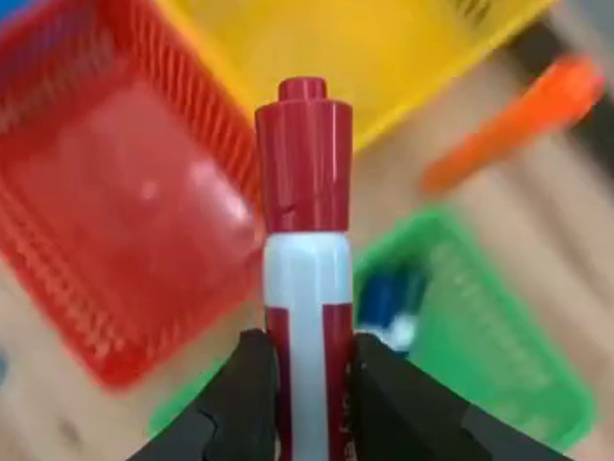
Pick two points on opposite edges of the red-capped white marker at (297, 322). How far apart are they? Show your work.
Actual span: about 1.4 cm
Edge pixels: (267, 323), (351, 322)
Apparent span = sqrt((351 - 267)^2 + (323 - 322)^2) = 84 px
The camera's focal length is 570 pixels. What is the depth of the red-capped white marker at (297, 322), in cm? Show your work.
Distance = focal length * actual span / apparent span = 570 * 1.4 / 84 = 9.5 cm
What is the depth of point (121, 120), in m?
0.289
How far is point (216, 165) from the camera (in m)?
0.288
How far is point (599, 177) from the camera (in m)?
0.300
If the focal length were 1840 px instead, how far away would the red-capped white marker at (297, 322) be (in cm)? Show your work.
Distance = focal length * actual span / apparent span = 1840 * 1.4 / 84 = 30.7 cm
